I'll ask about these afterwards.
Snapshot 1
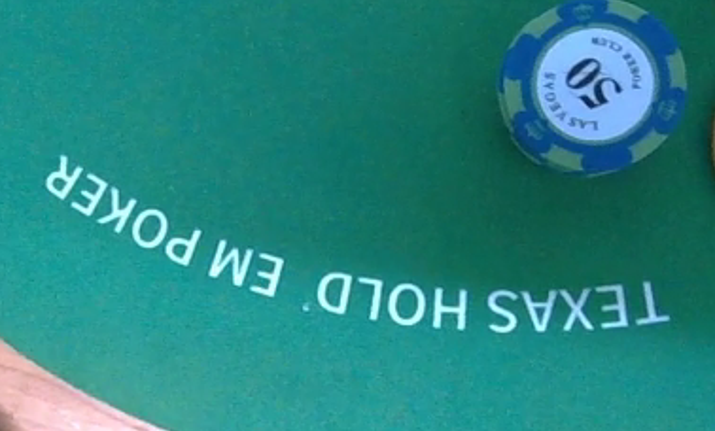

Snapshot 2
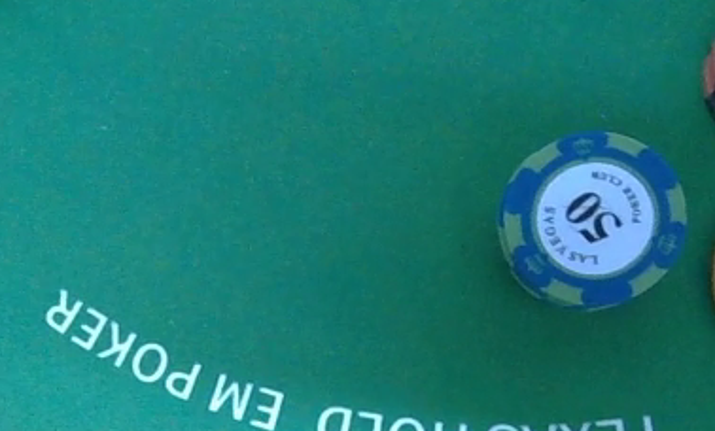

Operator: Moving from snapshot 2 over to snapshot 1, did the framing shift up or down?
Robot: down
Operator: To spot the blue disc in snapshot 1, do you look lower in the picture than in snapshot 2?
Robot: no
